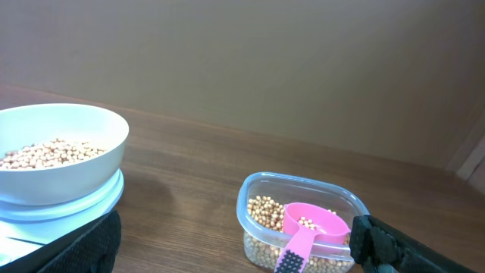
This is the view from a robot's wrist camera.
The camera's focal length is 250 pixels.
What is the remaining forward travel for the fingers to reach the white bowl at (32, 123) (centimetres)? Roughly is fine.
24 centimetres or so.
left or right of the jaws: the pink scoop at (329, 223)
Right for the pink scoop at (329, 223).
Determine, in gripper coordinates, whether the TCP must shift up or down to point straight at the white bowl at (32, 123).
You'd move down.
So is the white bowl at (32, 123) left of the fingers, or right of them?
For the white bowl at (32, 123), it's left.
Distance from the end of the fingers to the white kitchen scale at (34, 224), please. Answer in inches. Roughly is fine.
The gap is 11 inches.
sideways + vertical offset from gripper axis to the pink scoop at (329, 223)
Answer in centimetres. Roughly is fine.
The gripper should go 11 centimetres right and 16 centimetres down.
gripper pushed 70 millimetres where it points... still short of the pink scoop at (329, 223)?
Yes.
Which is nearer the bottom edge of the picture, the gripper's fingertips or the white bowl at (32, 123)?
The gripper's fingertips are nearer the bottom of the picture than the white bowl at (32, 123).
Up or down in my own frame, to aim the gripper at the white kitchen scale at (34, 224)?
It's down in the gripper's frame.
